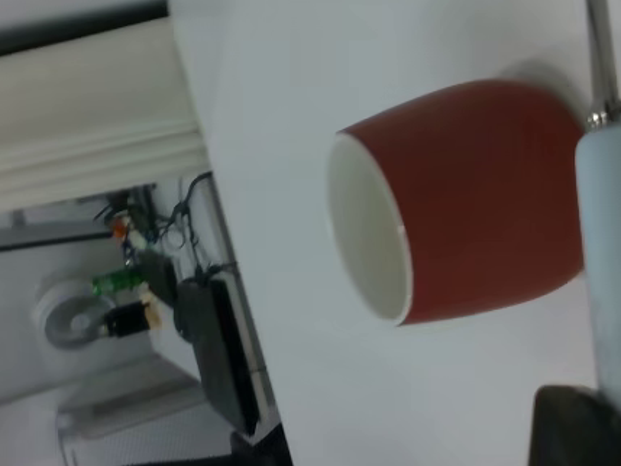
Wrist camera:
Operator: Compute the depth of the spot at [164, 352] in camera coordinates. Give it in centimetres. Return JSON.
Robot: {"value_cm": 254.0}
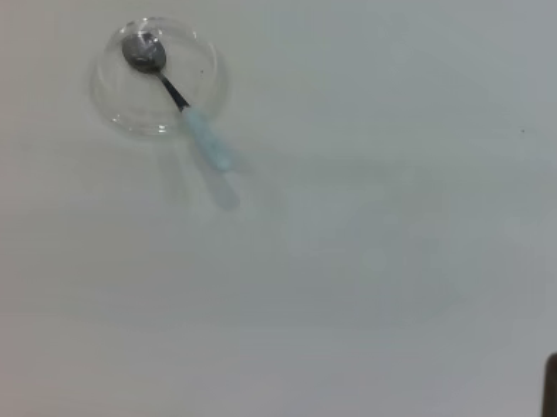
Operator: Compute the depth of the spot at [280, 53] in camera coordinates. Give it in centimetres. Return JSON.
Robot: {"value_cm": 57.4}
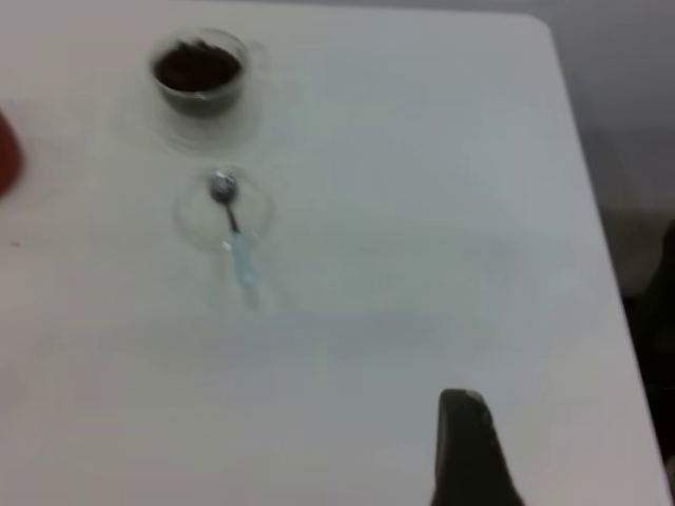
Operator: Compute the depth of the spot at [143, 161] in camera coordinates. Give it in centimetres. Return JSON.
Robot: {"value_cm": 58.6}
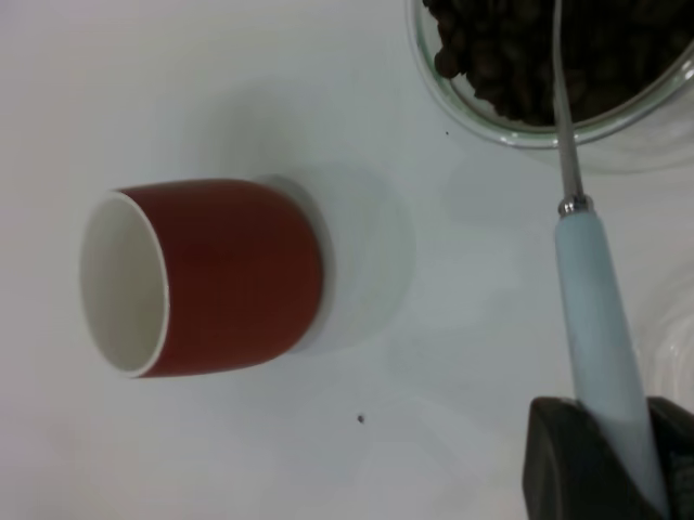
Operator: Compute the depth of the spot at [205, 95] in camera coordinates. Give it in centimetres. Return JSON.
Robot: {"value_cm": 37.4}
